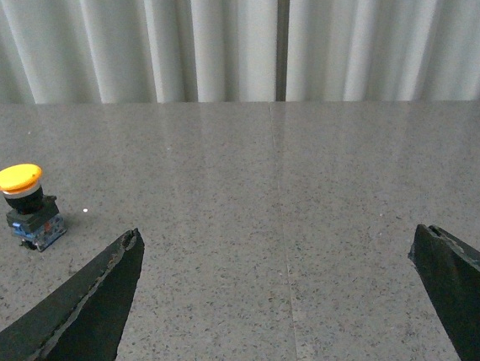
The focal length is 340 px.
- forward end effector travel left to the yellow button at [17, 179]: 16.4 centimetres.
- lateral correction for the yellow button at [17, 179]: Left.
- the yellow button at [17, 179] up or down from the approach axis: Down.
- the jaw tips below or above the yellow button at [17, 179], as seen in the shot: Below.
